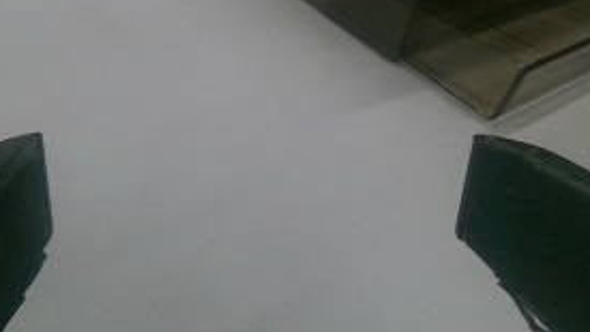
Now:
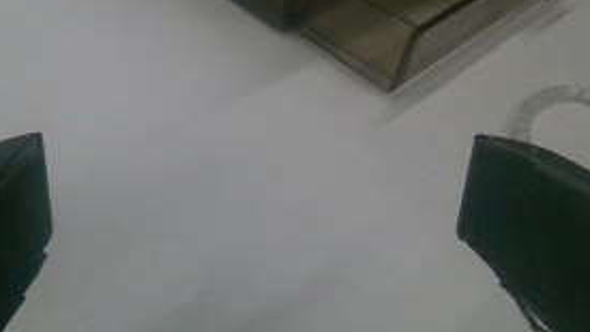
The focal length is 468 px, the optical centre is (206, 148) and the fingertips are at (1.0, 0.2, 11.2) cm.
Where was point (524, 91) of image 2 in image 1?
out of view
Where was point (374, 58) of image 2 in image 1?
[476, 91]
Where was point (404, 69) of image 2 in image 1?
[508, 100]
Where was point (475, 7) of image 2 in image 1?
[572, 57]
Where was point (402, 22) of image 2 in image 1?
[510, 60]
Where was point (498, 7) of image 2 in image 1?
out of view
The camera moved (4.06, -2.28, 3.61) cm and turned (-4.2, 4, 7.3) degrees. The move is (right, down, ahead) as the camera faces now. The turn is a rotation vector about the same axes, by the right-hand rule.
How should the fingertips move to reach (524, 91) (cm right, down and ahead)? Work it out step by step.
Same point in image 1: out of view, so can't triangulate
Depth by eye: about 19.7 cm
Right of the camera: about 13.6 cm
Down from the camera: about -2.4 cm
From the fingertips = (right, down, depth) - fingertips = (13.6, -2.4, 19.7) - (1.0, 0.2, 11.2) = (12.6, -2.6, 8.5) cm
Would closing now pinch that exact spot? no
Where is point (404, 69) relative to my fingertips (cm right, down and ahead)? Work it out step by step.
Same point in image 1: (508, 100)
Lens distortion: small
With the camera's turn undone = (508, 100) rotated by (4.2, -4, -7.3) degrees = (457, 33)
Parallax in x = 457 - 404 = 53 px
Pixels from centre = 457 - 206 = 251 px
Depth = (focal length * move right - pixels from centre * move ahead) / parallax = (468 * 4.06 - 251 * 3.61) / 53 = (1900.08 - 906.11) / 53 = 993.97 / 53 = 18.8 cm
Right of the camera = (x - centre x) * depth / focal length = (404 - 206) * 18.8 / 468 = 8.0 cm
Down from the camera = (y - centre y) * depth / focal length = (69 - 148) * 18.8 / 468 = -3.2 cm
From the fingertips = (right, down, depth) - fingertips = (8.0, -3.2, 18.8) - (1.0, 0.2, 11.2) = (7.0, -3.4, 7.6) cm
Would closing now pinch that exact spot? no
